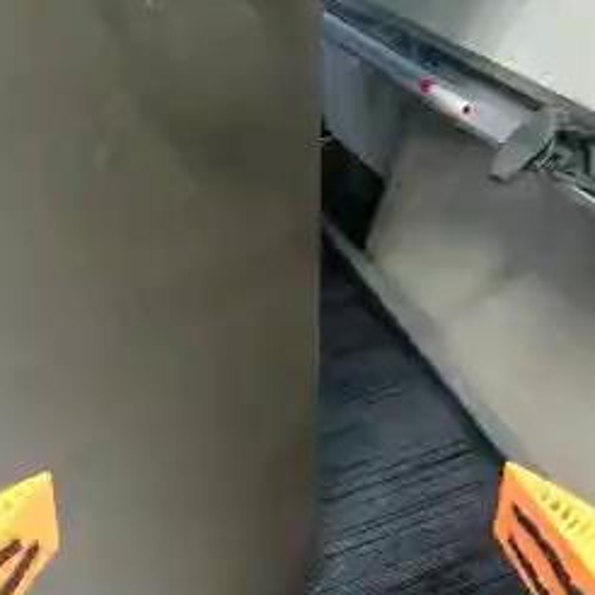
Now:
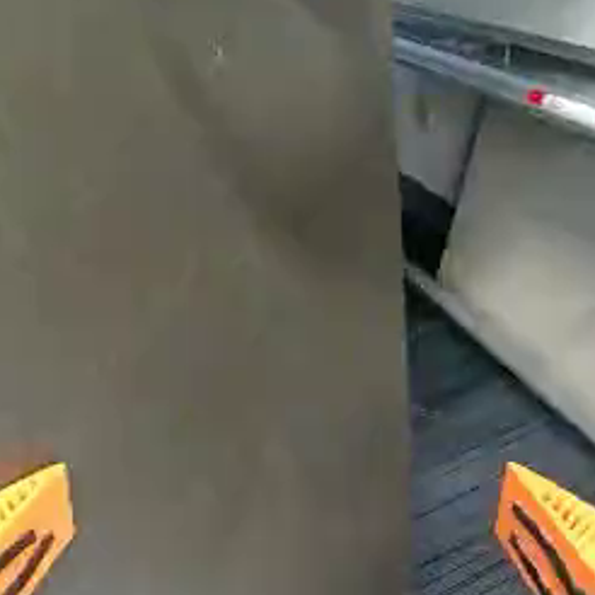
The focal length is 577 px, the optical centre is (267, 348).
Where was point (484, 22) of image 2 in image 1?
[403, 17]
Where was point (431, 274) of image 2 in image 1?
[359, 246]
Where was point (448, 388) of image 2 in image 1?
[350, 345]
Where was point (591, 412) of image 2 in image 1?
[464, 373]
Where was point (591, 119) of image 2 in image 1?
[459, 109]
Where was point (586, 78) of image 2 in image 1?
[463, 73]
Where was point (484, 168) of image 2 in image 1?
[406, 150]
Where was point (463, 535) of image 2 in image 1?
[338, 462]
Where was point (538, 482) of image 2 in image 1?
on the gripper
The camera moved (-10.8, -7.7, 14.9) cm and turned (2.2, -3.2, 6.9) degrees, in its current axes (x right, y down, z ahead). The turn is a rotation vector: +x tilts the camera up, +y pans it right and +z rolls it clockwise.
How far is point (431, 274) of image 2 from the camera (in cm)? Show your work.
In image 1: (359, 246)
Lens distortion: small
With the camera's turn undone = (359, 246) rotated by (-2.2, 3.2, -6.9) degrees = (380, 255)
Shift in x = 380 - 431 = -51 px
Pixels from centre = 380 - 267 = 113 px
Depth = (focal length * move right - pixels from centre * move ahead) / shift = (577 * (-10.8) - 113 * 14.9) / (-51) = (-6231.6 - 1683.7) / (-51) = -7915.3 / (-51) = 155.2 cm
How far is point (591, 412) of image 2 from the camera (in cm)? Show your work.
In image 1: (464, 373)
Lens distortion: small
With the camera's turn undone = (464, 373) rotated by (-2.2, 3.2, -6.9) degrees = (504, 370)
Shift in x = 504 - 591 = -87 px
Pixels from centre = 504 - 267 = 237 px
Depth = (focal length * move right - pixels from centre * move ahead) / shift = (577 * (-10.8) - 237 * 14.9) / (-87) = (-6231.6 - 3531.3) / (-87) = -9762.9 / (-87) = 112.2 cm
